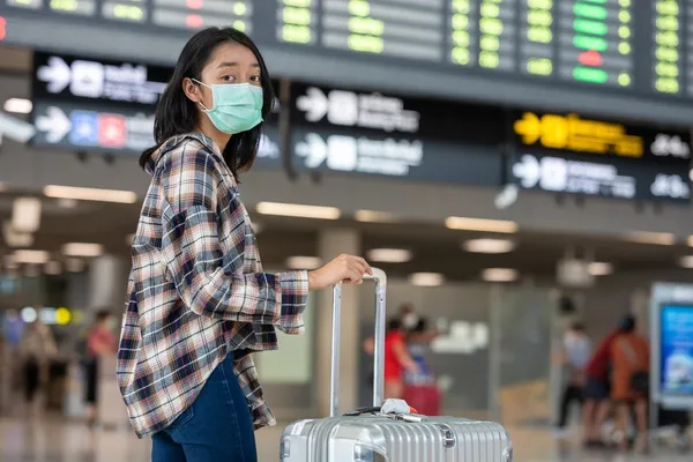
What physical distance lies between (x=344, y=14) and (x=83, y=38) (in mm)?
1896

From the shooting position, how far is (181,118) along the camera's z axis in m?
2.51

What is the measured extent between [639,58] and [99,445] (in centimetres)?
679

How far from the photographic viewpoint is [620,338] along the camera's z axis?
14172 mm

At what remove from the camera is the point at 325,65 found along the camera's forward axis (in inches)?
341

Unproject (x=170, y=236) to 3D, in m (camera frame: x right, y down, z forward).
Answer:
(-0.32, 0.01, 2.23)

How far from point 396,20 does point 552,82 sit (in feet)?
4.32

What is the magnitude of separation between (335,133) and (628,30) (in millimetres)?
2508

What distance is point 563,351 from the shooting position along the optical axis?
1772 cm

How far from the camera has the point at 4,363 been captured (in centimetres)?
2555

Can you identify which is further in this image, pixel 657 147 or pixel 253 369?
pixel 657 147

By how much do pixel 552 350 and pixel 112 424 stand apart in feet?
21.2

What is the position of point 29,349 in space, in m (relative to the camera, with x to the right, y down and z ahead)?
(-6.81, 2.54, 26.34)

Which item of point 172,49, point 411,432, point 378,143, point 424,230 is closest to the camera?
point 411,432

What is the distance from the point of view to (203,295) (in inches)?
85.7

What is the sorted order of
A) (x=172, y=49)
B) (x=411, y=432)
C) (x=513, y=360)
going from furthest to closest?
(x=513, y=360), (x=172, y=49), (x=411, y=432)

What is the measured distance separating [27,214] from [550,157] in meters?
6.11

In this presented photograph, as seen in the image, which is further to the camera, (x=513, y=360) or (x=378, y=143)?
(x=513, y=360)

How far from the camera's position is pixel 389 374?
13.9m

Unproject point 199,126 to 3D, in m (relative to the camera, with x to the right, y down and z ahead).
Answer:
(-0.30, -0.21, 2.52)

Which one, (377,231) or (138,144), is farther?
(377,231)

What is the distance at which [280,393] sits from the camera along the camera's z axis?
17984 millimetres

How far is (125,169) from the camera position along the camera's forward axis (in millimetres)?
12125
